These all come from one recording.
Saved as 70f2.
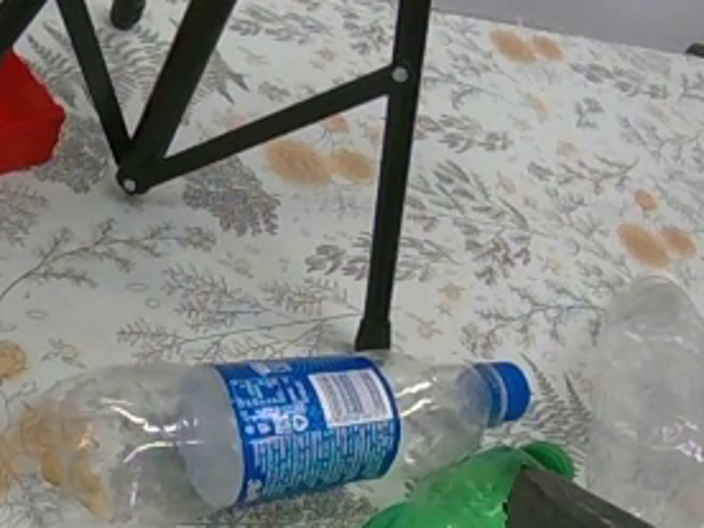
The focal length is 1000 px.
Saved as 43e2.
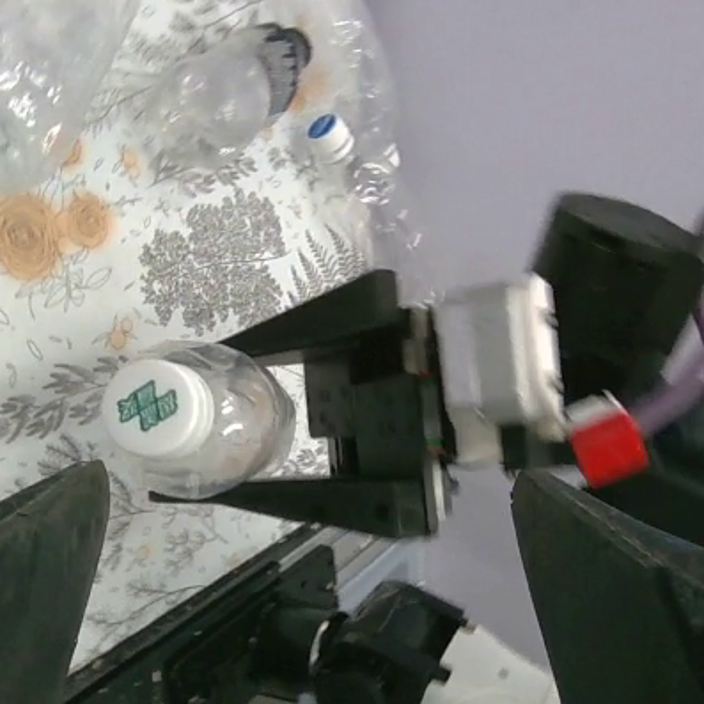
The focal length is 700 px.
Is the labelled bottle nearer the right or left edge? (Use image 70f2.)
Left.
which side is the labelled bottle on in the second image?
Left.
